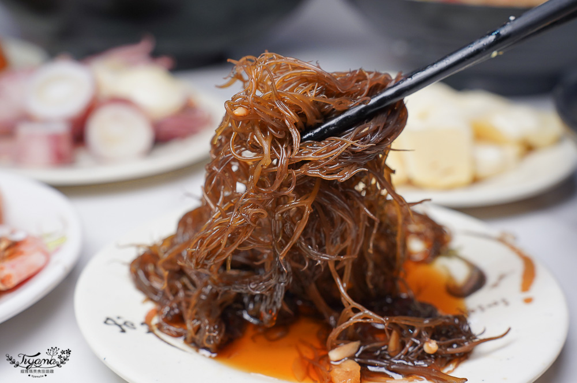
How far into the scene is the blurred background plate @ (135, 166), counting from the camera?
About 66.5 centimeters.
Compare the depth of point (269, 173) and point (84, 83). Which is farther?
That would be point (84, 83).
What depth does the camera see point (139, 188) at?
68.4 centimeters, roughly.
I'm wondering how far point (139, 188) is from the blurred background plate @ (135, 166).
roughly 2.6 centimeters
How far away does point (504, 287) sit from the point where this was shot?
52.2 centimeters.
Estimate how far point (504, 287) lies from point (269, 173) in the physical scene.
It comes to 16.6 centimeters.
